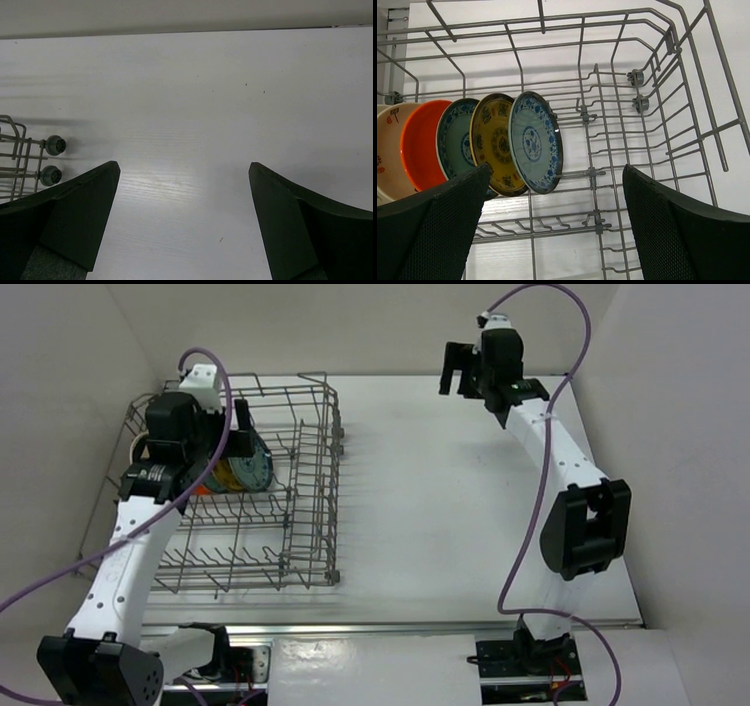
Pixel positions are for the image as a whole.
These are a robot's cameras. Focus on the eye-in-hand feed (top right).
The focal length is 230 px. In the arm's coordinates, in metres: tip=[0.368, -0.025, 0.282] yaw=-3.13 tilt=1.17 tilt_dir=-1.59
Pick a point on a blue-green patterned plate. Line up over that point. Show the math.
Blue-green patterned plate: at (455, 140)
Where the gripper would land: (551, 191)
Gap right in the picture ~ -0.131 m
Gap up in the picture ~ 0.064 m
Picture right, in the arm's axes = (cos(yaw), sin(yaw)) = (cos(-3.13), sin(-3.13)) = (-1.000, -0.012)
Picture up, in the arm's axes = (-sin(yaw), cos(yaw)) = (0.012, -1.000)
Move = gap right * picture right + gap up * picture up = -0.131 * (-1.000, -0.012) + 0.064 * (0.012, -1.000) = (0.132, -0.062) m
Goal = tip + move = (0.368, -0.025) + (0.132, -0.062) = (0.500, -0.087) m
Length of the move = sqrt(0.132**2 + (-0.062)**2) = 0.146 m
Already lined up (within 0.02 m)? 0.146 >= 0.02, so no
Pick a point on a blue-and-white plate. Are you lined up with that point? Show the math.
Blue-and-white plate: at (534, 140)
Where the gripper would land: (551, 191)
Gap right in the picture ~ -0.027 m
Gap up in the picture ~ 0.074 m
Picture right, in the arm's axes = (cos(yaw), sin(yaw)) = (cos(-3.13), sin(-3.13)) = (-1.000, -0.012)
Picture up, in the arm's axes = (-sin(yaw), cos(yaw)) = (0.012, -1.000)
Move = gap right * picture right + gap up * picture up = -0.027 * (-1.000, -0.012) + 0.074 * (0.012, -1.000) = (0.028, -0.074) m
Goal = tip + move = (0.368, -0.025) + (0.028, -0.074) = (0.396, -0.099) m
Length of the move = sqrt(0.028**2 + (-0.074)**2) = 0.079 m
Lined up (within 0.02 m)? 0.079 >= 0.02, so no
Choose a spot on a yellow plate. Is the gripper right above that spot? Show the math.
Yellow plate: at (496, 143)
Where the gripper would land: (551, 191)
Gap right in the picture ~ -0.079 m
Gap up in the picture ~ 0.064 m
Picture right, in the arm's axes = (cos(yaw), sin(yaw)) = (cos(-3.13), sin(-3.13)) = (-1.000, -0.012)
Picture up, in the arm's axes = (-sin(yaw), cos(yaw)) = (0.012, -1.000)
Move = gap right * picture right + gap up * picture up = -0.079 * (-1.000, -0.012) + 0.064 * (0.012, -1.000) = (0.080, -0.063) m
Goal = tip + move = (0.368, -0.025) + (0.080, -0.063) = (0.448, -0.088) m
Length of the move = sqrt(0.080**2 + (-0.063)**2) = 0.102 m
Lined up (within 0.02 m)? 0.102 >= 0.02, so no
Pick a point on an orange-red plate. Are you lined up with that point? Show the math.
Orange-red plate: at (424, 143)
Where the gripper would land: (551, 191)
Gap right in the picture ~ -0.170 m
Gap up in the picture ~ 0.057 m
Picture right, in the arm's axes = (cos(yaw), sin(yaw)) = (cos(-3.13), sin(-3.13)) = (-1.000, -0.012)
Picture up, in the arm's axes = (-sin(yaw), cos(yaw)) = (0.012, -1.000)
Move = gap right * picture right + gap up * picture up = -0.170 * (-1.000, -0.012) + 0.057 * (0.012, -1.000) = (0.171, -0.055) m
Goal = tip + move = (0.368, -0.025) + (0.171, -0.055) = (0.539, -0.080) m
Length of the move = sqrt(0.171**2 + (-0.055)**2) = 0.180 m
Lined up (within 0.02 m)? 0.180 >= 0.02, so no
